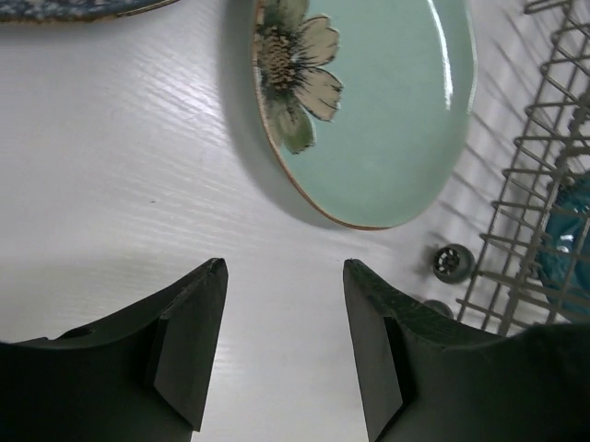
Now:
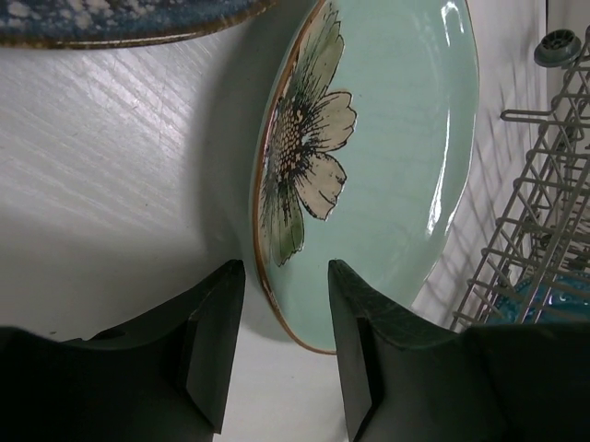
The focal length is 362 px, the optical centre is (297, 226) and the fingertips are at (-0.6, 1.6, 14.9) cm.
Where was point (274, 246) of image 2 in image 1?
[284, 137]
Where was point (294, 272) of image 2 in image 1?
[310, 163]
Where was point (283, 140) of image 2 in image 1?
[274, 59]
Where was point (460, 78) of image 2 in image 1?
out of view
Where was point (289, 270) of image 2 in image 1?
[304, 160]
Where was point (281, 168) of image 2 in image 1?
[278, 81]
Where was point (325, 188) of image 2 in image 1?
[324, 95]
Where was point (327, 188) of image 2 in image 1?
[326, 95]
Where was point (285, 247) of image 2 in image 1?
[296, 141]
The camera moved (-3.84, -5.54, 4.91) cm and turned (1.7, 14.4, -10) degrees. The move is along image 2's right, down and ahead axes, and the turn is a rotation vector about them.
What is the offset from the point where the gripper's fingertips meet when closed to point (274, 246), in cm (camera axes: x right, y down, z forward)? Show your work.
Match in image 1: (284, 137)
Lens distortion: small
With the camera's turn undone = (284, 137) rotated by (-1.7, -14.4, 10) degrees = (207, 136)
Disparity in y = 136 - 246 = -110 px
Pixels from centre = 136 - 226 = -90 px
Depth = (focal length · move down - pixels from centre · move ahead) / disparity = (362 · (-5.54) - (-90) · 4.91) / (-110) = (-2005.48 - (-441.9)) / (-110) = -1563.58 / (-110) = 14.2 cm
Right of the camera = (x - centre x) · depth / focal length = (274 - 297) · 14.2 / 362 = -0.9 cm
Down from the camera = (y - centre y) · depth / focal length = (246 - 226) · 14.2 / 362 = 0.8 cm
Offset = (right, down, depth) - fingertips = (-0.9, 0.8, 14.2) - (-0.6, 1.6, 14.9) = (-0.3, -0.8, -0.7) cm
Would the fingertips close on that exact spot? maybe
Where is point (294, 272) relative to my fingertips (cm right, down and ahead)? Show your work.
Match in image 1: (310, 163)
Lens distortion: small
With the camera's turn undone = (310, 163) rotated by (-1.7, -14.4, 10) degrees = (229, 168)
Disparity in y = 168 - 272 = -104 px
Pixels from centre = 168 - 226 = -58 px
Depth = (focal length · move down - pixels from centre · move ahead) / disparity = (362 · (-5.54) - (-58) · 4.91) / (-104) = (-2005.48 - (-284.78)) / (-104) = -1720.7 / (-104) = 16.5 cm
Right of the camera = (x - centre x) · depth / focal length = (294 - 297) · 16.5 / 362 = -0.1 cm
Down from the camera = (y - centre y) · depth / focal length = (272 - 226) · 16.5 / 362 = 2.1 cm
Offset = (right, down, depth) - fingertips = (-0.1, 2.1, 16.5) - (-0.6, 1.6, 14.9) = (0.5, 0.5, 1.6) cm
Would the fingertips close on that exact spot? maybe
